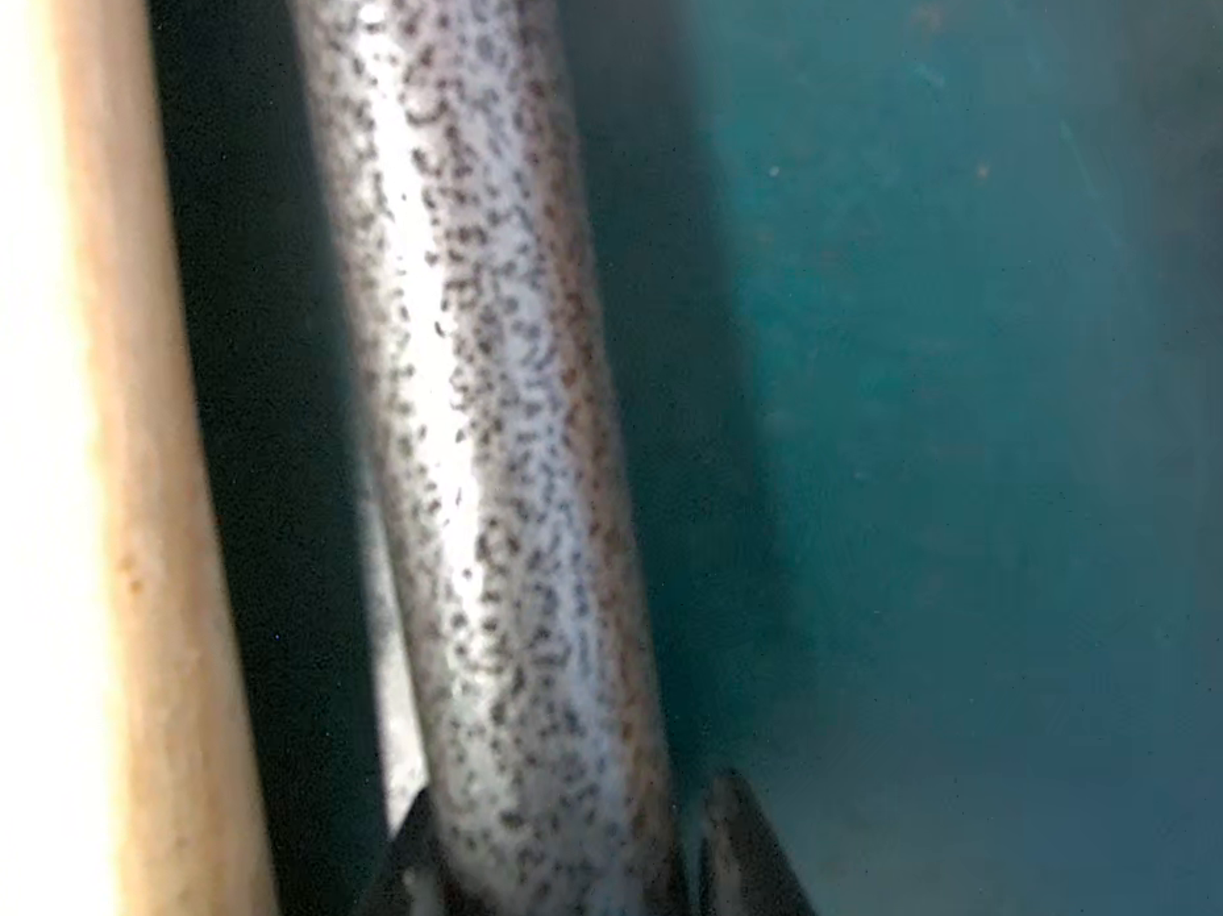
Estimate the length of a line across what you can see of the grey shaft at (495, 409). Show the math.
Physical size ~ 2.1 cm
Edges: (363, 429), (611, 393)
Size in pixels = sqrt((611 - 363)**2 + (429 - 393)**2) = 251 px
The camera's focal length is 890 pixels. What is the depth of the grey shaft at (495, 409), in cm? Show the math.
Distance from the camera = focal length * physical size / size in pixels = 890 * 2.1 / 251 = 7.4 cm
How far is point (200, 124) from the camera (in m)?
0.087
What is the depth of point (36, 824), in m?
0.074
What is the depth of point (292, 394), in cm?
9.0
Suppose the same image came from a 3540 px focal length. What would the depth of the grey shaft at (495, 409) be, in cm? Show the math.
Distance from the camera = focal length * physical size / size in pixels = 3540 * 2.1 / 251 = 29.6 cm
